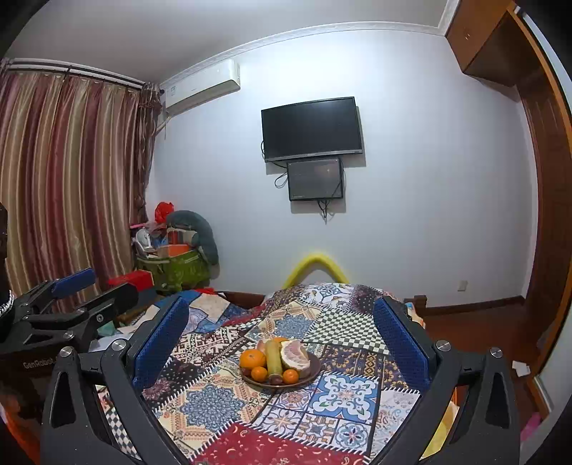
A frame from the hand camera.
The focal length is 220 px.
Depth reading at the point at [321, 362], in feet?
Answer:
1.6ft
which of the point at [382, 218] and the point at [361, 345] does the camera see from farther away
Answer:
the point at [382, 218]
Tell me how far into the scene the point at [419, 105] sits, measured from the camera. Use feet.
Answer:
3.9ft
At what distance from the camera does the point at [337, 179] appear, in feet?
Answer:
4.7ft
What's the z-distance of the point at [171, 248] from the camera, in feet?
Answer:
5.3ft
